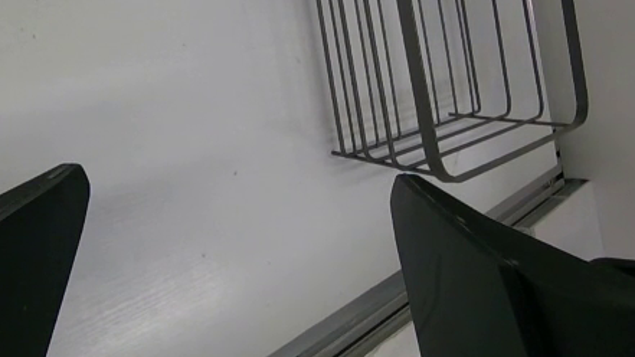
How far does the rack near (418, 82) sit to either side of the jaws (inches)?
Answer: 4.0 right
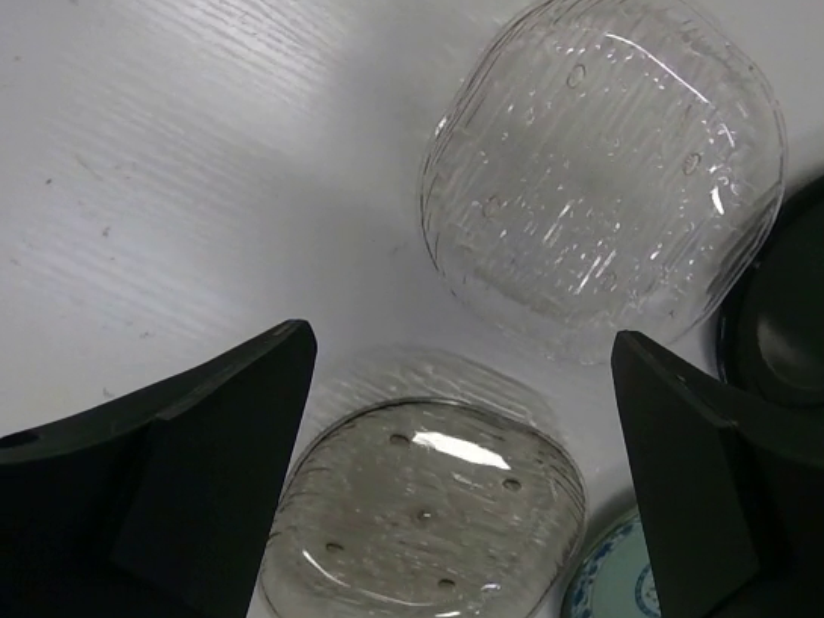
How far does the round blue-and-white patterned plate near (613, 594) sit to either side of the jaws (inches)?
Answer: 3.0 right
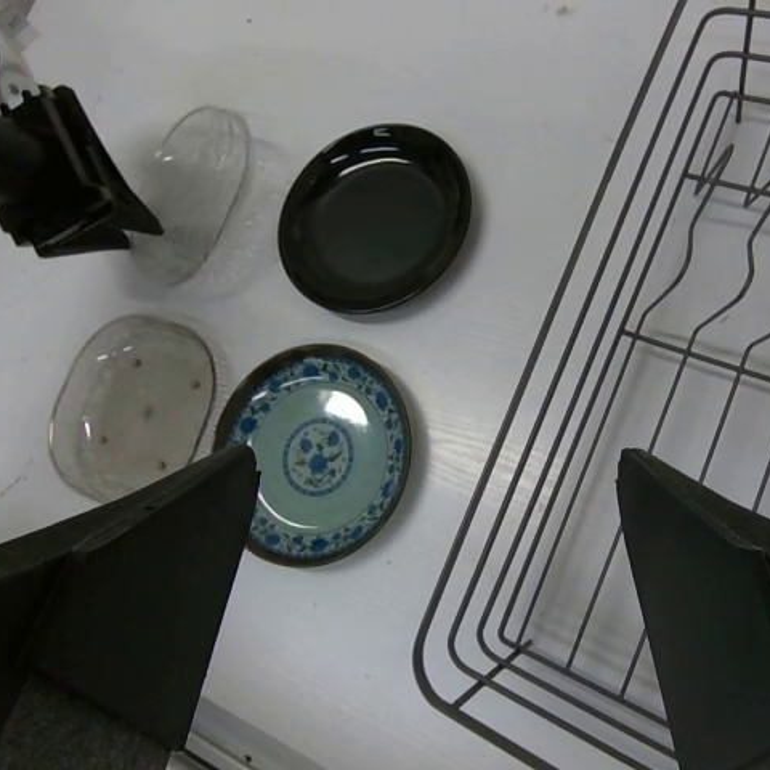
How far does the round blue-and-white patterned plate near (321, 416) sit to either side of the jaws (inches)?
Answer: 3.5 left
